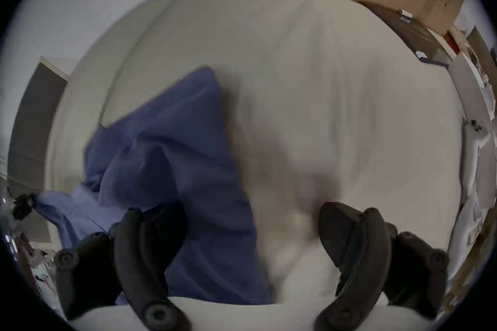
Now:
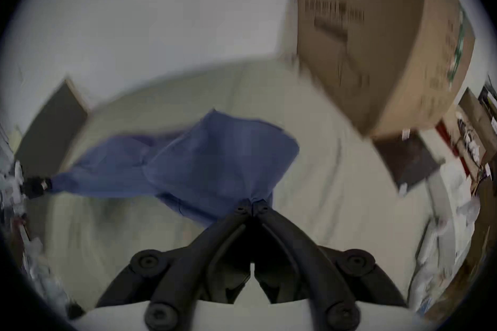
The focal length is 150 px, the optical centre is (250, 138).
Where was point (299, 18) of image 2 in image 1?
out of view
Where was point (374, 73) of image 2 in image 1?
out of view
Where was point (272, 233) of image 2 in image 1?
on the gripper
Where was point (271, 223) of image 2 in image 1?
on the gripper
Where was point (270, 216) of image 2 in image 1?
on the gripper
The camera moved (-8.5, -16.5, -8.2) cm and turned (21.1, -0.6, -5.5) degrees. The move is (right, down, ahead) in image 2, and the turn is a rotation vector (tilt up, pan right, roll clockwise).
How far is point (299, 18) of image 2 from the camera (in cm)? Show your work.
Match in image 1: out of view, so can't triangulate
Depth ≈ 51.9 cm
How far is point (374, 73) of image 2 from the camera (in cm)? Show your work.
Match in image 1: out of view, so can't triangulate
Depth ≈ 23.3 cm
